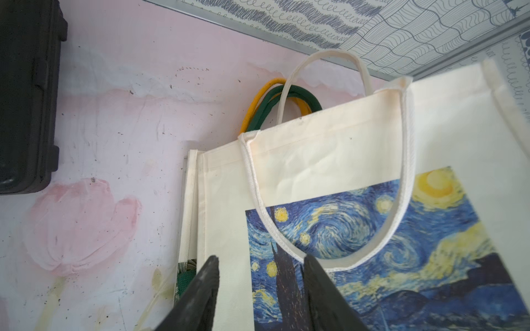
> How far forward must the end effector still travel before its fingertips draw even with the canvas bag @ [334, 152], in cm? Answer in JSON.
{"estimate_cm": 12.3}
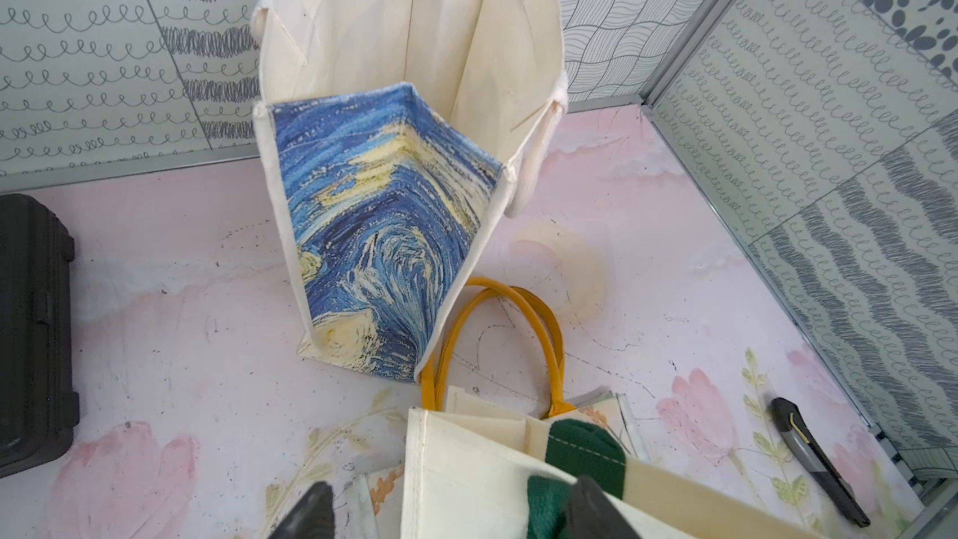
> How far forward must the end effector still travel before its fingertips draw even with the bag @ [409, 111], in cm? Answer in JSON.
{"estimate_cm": 15.8}
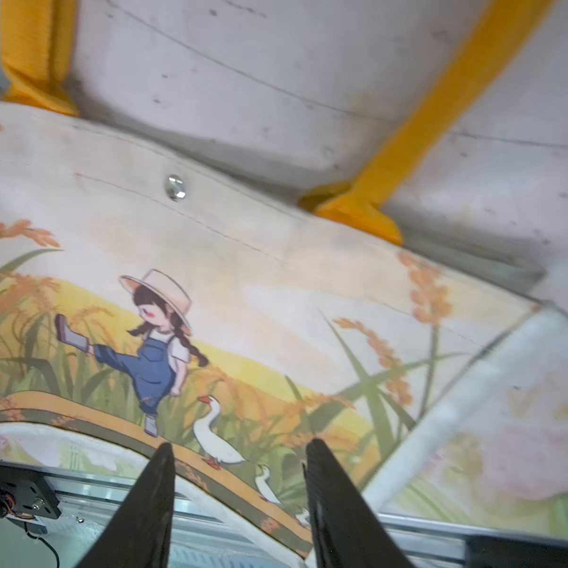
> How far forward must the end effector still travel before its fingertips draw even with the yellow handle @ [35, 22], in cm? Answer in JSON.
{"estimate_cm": 9.5}
